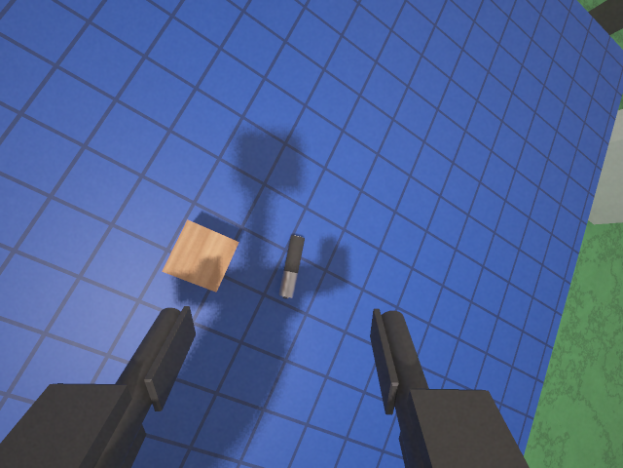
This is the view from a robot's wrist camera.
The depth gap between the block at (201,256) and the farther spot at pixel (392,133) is 99 mm.
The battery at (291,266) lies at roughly 226 mm from the camera.
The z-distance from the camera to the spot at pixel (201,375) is 211 mm.
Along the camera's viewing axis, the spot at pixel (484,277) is 299 mm out.
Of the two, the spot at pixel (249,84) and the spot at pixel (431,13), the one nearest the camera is the spot at pixel (249,84).
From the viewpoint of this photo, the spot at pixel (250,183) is 230 mm away.
